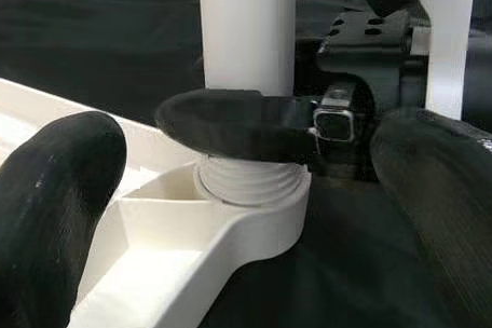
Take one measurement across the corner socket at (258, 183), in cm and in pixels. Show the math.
Physical span ~ 4.8 cm
Endpoints: (194, 177), (307, 189)
Span in the image = sqrt((307 - 194)**2 + (189 - 177)**2) = 114 px
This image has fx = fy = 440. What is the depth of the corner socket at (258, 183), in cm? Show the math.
Depth = focal length * physical span / span in the image = 440 * 4.8 / 114 = 18.5 cm
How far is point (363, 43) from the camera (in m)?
0.145
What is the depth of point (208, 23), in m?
0.157
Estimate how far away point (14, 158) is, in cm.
7.2
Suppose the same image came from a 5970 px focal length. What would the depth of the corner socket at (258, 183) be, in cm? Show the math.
Depth = focal length * physical span / span in the image = 5970 * 4.8 / 114 = 251.4 cm
